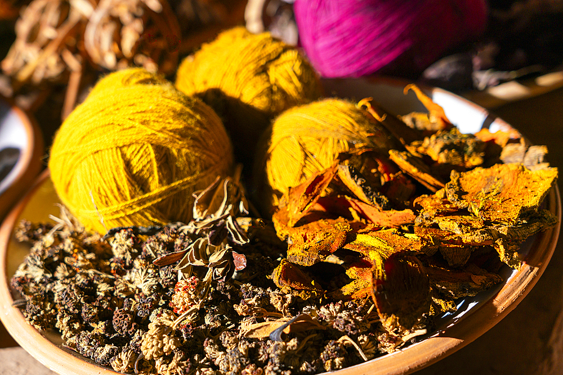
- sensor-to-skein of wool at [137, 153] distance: 9.0 inches
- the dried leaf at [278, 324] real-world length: 1.3 inches
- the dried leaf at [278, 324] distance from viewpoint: 7.6 inches
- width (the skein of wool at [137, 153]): 3.0 inches
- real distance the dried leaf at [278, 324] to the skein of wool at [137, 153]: 4.1 inches
